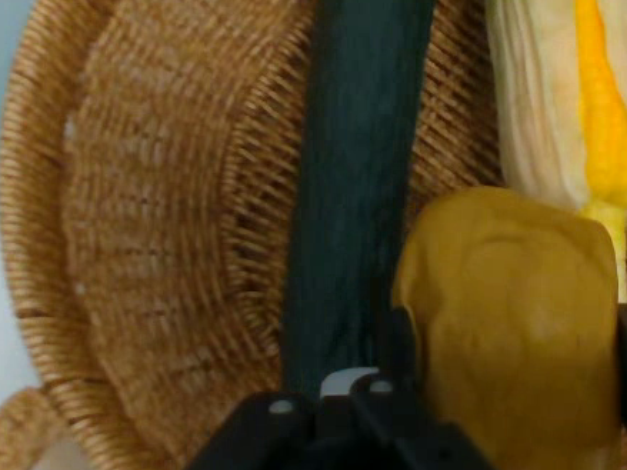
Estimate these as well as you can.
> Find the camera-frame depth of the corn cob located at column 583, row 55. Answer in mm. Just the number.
250
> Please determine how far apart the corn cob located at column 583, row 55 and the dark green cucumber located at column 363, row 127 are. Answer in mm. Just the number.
68
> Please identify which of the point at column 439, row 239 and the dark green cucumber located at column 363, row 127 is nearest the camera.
point at column 439, row 239
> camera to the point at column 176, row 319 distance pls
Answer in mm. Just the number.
295
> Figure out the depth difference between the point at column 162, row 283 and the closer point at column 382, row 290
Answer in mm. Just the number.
46
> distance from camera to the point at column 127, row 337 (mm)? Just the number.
280
